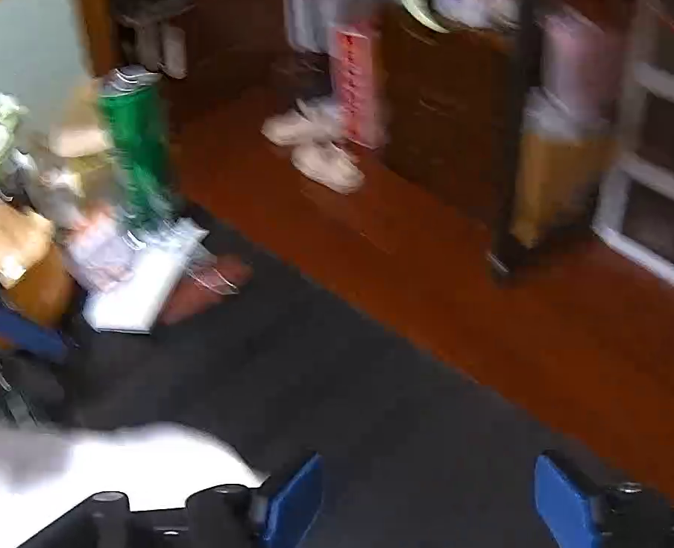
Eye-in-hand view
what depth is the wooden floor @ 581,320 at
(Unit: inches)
approximately 40.8 in
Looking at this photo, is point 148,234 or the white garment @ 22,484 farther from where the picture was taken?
point 148,234
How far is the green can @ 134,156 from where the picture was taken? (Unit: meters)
approximately 0.464 m
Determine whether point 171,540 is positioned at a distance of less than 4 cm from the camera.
no
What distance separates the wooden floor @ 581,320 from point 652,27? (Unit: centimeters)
approximately 62.4 cm
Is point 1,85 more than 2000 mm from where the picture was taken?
no
